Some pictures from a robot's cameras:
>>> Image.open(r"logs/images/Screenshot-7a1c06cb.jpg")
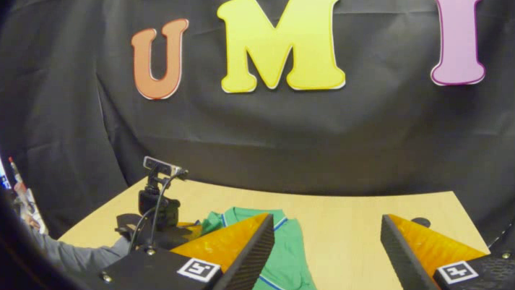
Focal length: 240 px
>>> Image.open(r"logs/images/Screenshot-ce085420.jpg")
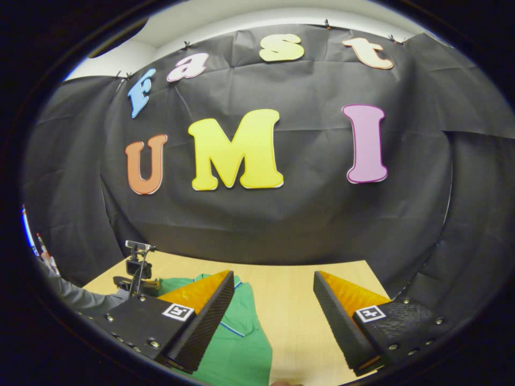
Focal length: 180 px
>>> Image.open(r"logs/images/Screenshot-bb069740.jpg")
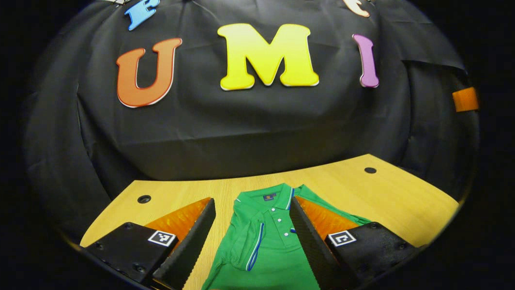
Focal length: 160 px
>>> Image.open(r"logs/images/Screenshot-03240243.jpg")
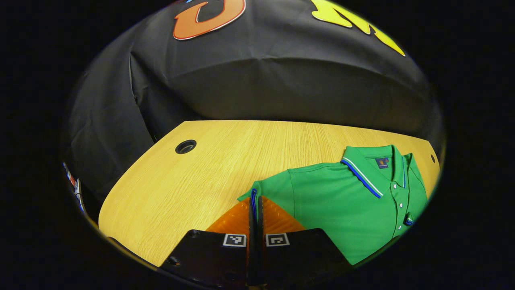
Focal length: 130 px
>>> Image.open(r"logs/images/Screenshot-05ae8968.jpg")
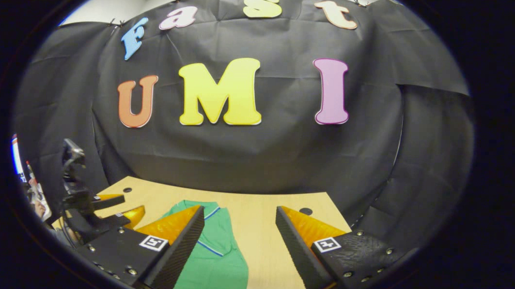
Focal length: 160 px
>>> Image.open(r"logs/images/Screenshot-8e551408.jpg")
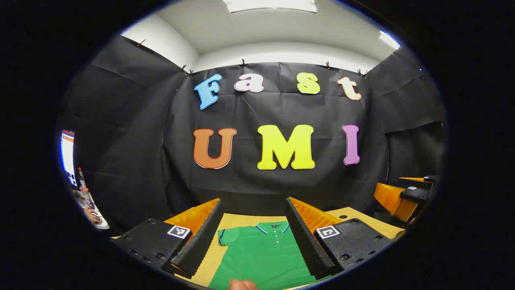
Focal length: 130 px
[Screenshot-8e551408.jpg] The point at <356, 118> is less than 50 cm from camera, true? No.
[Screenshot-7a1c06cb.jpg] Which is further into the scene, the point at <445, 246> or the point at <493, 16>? point at <493, 16>
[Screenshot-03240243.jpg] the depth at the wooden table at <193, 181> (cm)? 16.9
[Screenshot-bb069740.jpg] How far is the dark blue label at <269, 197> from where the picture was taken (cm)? 41.5
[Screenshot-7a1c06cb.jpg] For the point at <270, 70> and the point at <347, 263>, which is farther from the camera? point at <270, 70>
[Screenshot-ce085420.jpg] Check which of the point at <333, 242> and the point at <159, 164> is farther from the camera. point at <159, 164>
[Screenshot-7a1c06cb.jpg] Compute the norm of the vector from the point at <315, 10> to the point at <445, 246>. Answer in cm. 62.2
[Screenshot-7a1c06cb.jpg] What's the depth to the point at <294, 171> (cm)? 68.7
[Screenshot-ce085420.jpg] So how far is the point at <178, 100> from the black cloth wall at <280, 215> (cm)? 75.4
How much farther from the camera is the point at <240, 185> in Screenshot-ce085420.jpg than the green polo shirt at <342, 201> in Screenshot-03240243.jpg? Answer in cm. 50.3
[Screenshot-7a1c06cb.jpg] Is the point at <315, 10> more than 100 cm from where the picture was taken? No.
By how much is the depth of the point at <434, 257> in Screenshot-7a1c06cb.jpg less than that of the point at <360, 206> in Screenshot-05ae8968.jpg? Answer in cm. 60.8
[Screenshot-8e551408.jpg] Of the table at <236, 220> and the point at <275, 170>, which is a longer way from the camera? point at <275, 170>
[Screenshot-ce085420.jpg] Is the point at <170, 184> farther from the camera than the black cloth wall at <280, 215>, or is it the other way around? point at <170, 184>
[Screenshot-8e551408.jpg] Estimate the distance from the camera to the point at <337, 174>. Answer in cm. 67.3
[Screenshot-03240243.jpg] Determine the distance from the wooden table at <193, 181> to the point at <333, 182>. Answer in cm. 20.3
